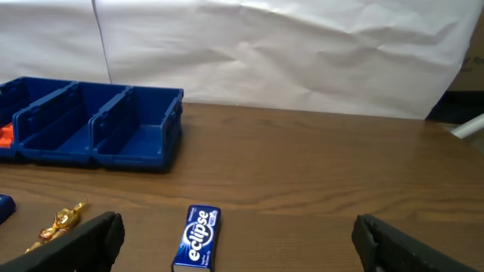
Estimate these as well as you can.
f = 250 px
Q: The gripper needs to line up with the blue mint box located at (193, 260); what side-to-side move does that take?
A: 4.6 cm to the left
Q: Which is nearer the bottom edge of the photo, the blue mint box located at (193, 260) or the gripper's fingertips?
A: The blue mint box located at (193, 260)
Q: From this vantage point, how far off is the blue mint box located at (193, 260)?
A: About 23.2 cm
